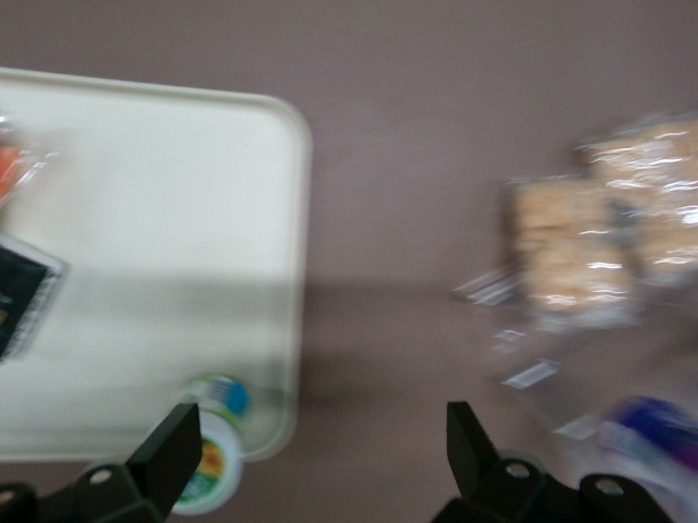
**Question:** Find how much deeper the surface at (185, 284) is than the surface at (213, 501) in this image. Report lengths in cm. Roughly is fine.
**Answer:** 7 cm

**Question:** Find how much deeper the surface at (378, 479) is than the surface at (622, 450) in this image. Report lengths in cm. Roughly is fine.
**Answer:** 9 cm

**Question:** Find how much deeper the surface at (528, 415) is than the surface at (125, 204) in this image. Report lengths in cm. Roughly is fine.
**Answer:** 6 cm

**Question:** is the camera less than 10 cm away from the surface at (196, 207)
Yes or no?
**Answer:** no

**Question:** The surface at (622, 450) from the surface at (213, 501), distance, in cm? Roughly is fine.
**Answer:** 25 cm

